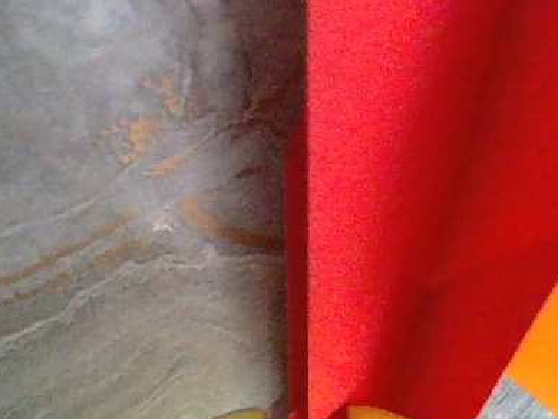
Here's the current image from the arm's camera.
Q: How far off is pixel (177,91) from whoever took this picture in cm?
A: 6.4cm
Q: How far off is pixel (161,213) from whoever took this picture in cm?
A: 6.7cm
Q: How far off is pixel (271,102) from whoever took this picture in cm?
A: 7.3cm
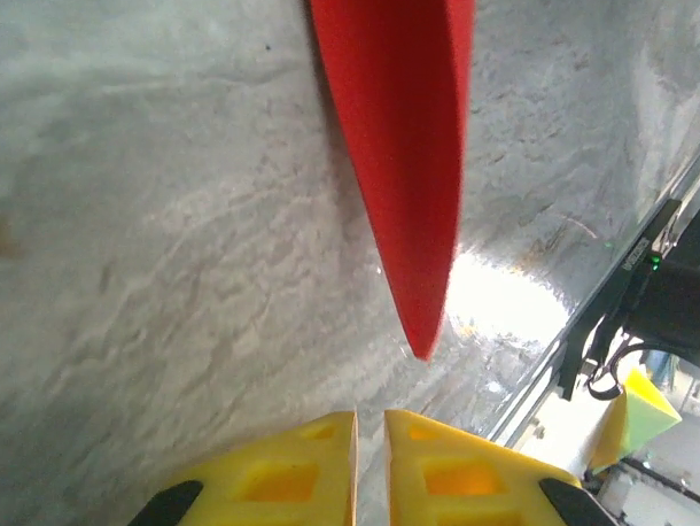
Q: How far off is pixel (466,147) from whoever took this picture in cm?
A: 10.5cm
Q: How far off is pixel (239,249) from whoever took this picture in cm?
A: 6.8cm
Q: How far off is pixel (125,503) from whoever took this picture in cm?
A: 7.0cm
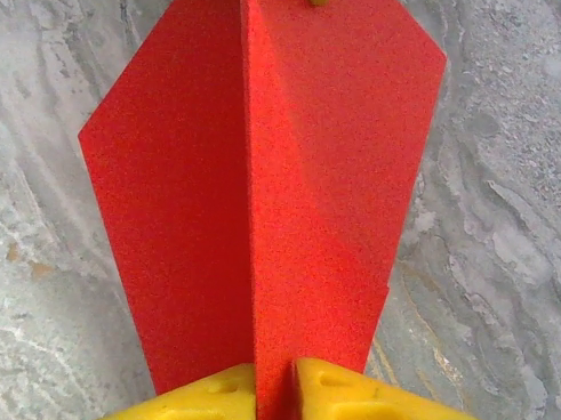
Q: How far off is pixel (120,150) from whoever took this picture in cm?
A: 12.3cm
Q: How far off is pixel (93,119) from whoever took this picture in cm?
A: 12.6cm
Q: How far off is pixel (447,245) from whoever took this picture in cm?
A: 14.6cm
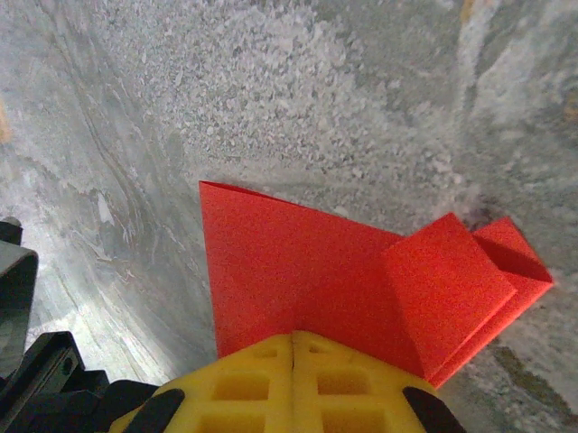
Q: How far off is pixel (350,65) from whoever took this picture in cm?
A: 6.3cm
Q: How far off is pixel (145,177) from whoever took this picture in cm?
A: 14.0cm
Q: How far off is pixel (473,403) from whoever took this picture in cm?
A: 6.3cm
